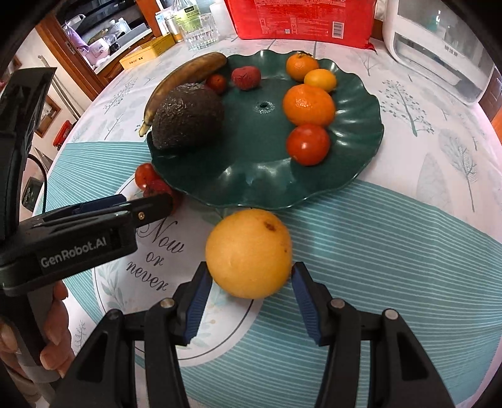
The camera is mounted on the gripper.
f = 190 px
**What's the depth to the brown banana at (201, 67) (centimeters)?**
15.8 cm.

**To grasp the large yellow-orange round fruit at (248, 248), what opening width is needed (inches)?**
1.8 in.

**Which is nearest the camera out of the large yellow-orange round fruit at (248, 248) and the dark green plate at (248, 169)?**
The large yellow-orange round fruit.

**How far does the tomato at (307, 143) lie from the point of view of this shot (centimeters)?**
12.8 cm.

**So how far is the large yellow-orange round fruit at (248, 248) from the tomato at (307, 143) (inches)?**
3.5 in.

